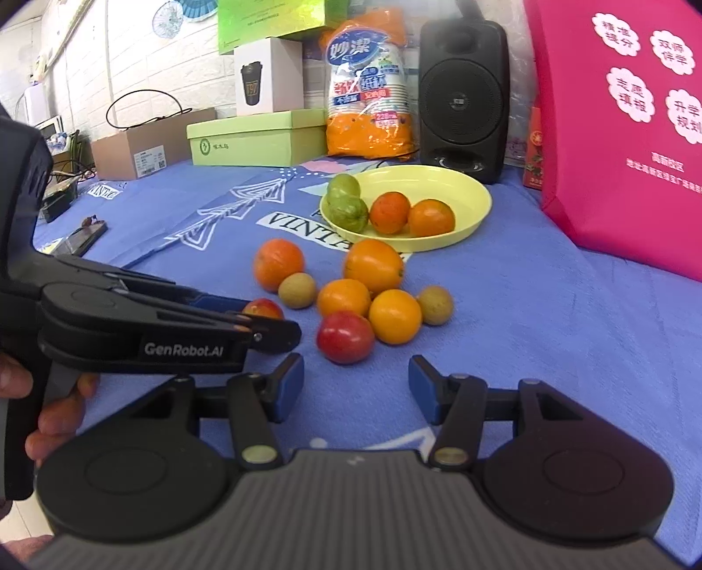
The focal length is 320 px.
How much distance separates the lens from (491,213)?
1.120 ft

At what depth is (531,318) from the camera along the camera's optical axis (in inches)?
8.22

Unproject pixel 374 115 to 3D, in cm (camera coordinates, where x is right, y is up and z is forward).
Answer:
(3.3, 26.9, 47.8)

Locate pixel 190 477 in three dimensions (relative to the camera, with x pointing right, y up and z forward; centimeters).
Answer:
(-2.9, -3.5, 4.6)

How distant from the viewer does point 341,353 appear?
0.180 metres

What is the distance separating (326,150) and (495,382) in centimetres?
50.2

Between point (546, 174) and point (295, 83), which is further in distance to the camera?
point (295, 83)

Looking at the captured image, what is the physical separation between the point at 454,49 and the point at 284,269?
37.2 cm

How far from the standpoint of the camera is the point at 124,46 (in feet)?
2.404

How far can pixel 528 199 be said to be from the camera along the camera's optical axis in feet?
1.178

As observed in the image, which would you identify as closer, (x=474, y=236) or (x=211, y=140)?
(x=474, y=236)

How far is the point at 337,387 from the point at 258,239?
19.9cm

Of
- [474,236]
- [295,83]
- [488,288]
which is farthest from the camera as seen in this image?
[295,83]

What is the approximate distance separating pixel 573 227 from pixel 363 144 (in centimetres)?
35.5

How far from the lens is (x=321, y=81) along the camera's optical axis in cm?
57.7

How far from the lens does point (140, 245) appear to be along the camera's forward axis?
0.330 meters

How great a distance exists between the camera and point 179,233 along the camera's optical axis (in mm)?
346

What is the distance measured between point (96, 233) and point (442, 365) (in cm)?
49.2

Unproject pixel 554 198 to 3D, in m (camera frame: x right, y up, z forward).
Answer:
(0.199, 0.083, 0.274)

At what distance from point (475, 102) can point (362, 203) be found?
22.4 cm

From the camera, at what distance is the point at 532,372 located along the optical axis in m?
0.172

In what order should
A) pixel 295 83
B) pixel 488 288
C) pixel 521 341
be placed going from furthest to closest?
pixel 295 83 > pixel 488 288 > pixel 521 341

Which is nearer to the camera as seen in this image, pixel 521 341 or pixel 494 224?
pixel 521 341
